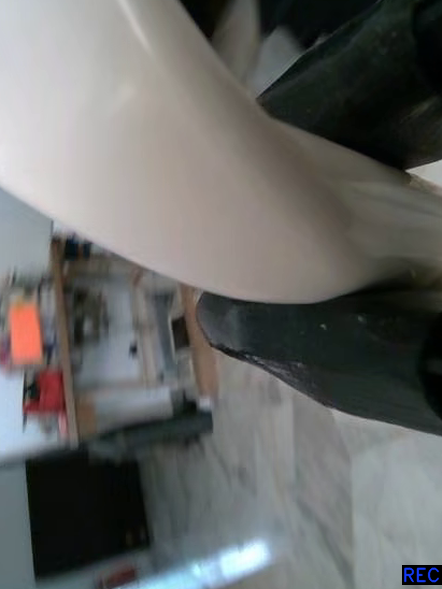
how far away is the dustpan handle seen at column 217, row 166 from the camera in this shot 6 cm.
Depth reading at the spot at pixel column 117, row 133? 6 cm.
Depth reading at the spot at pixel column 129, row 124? 6 cm.
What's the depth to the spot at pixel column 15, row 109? 6 cm.
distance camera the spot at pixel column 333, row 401 6 cm.
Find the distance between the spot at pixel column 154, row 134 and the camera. 6 cm.
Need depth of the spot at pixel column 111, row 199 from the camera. 6 cm.
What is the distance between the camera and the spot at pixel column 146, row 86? 6 cm.
